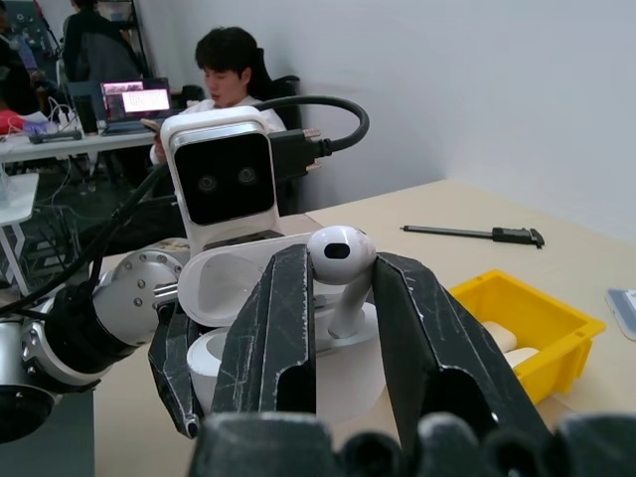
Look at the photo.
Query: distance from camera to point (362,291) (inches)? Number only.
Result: 4.0
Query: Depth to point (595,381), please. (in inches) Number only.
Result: 14.4
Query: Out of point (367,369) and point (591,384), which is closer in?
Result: point (367,369)
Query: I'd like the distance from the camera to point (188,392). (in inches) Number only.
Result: 4.7
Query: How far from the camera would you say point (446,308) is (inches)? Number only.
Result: 2.7
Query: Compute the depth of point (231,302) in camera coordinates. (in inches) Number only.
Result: 5.6
